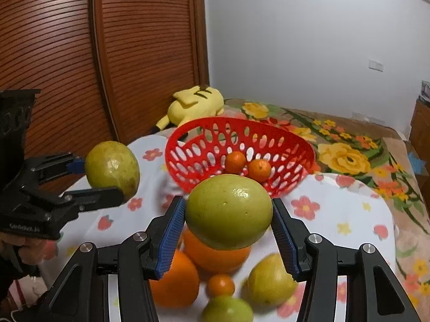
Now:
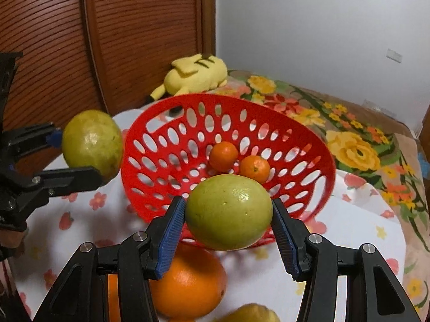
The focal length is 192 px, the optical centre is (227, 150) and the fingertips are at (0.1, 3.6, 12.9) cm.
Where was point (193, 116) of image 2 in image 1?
[209, 134]
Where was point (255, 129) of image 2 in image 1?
[256, 141]
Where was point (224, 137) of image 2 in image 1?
[234, 149]
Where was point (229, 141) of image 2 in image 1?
[238, 151]
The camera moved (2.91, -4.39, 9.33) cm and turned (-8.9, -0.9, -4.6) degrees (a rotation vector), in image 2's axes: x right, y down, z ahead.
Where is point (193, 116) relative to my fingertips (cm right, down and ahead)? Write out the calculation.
Same point in image 1: (209, 134)
Lens distortion: small
Corrected for the turn = (209, 134) rotated by (8.9, 0.9, 4.6) degrees = (214, 102)
Shift in x = 214 - 193 = 21 px
Pixels from centre = 214 - 227 = -13 px
Depth = (focal length × move right - pixels from centre × move ahead) / shift = (192 × 2.91 - (-13) × 9.33) / 21 = (558.72 - (-121.29)) / 21 = 680.01 / 21 = 32.4 cm
Right of the camera ≈ -5.8 cm
Down from the camera ≈ -6.0 cm
Offset = (right, down, depth) - fingertips = (-5.8, -6.0, 32.4) - (0.1, 3.6, 12.9) = (-5.9, -9.6, 19.5) cm
If I closed now, would that point be between the fingertips? no
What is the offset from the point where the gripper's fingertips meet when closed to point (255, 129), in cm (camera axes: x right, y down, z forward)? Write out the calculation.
Same point in image 1: (256, 141)
Lens distortion: small
Corrected for the turn = (256, 141) rotated by (8.9, 0.9, 4.6) degrees = (262, 113)
Shift in y = 113 - 129 = -16 px
Pixels from centre = 113 - 150 = -37 px
Depth = (focal length × move down - pixels from centre × move ahead) / shift = (192 × (-4.39) - (-37) × 9.33) / (-16) = (-842.88 - (-345.21)) / (-16) = -497.67 / (-16) = 31.1 cm
Right of the camera = (x - centre x) × depth / focal length = (255 - 227) × 31.1 / 192 = 4.5 cm
Down from the camera = (y - centre y) × depth / focal length = (129 - 150) × 31.1 / 192 = -3.4 cm
Offset = (right, down, depth) - fingertips = (4.5, -3.4, 31.1) - (0.1, 3.6, 12.9) = (4.4, -7.0, 18.2) cm
If I closed now, would that point be between the fingertips? no
